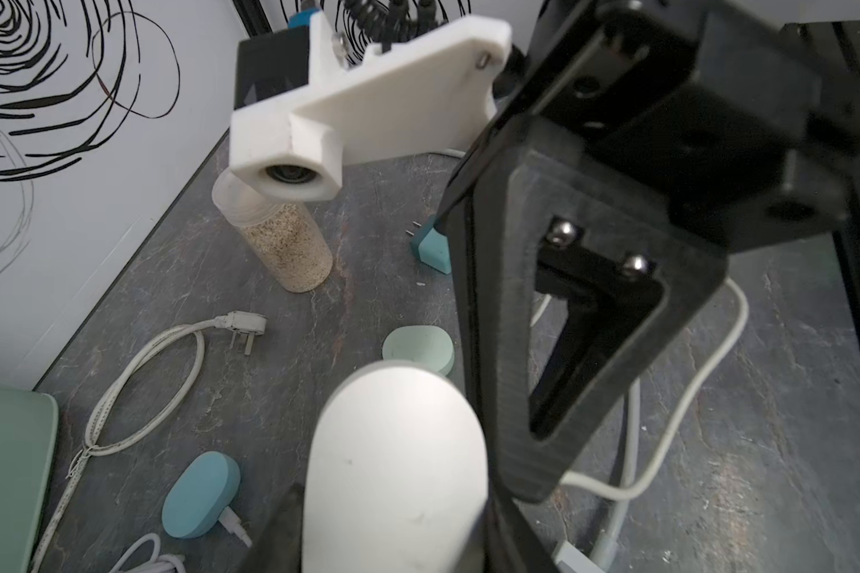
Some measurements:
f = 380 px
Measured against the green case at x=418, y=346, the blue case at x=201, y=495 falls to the left in the image.
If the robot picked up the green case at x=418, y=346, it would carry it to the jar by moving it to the left in the frame.
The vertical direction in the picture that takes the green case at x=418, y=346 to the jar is up.
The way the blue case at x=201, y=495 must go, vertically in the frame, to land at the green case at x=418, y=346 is up.
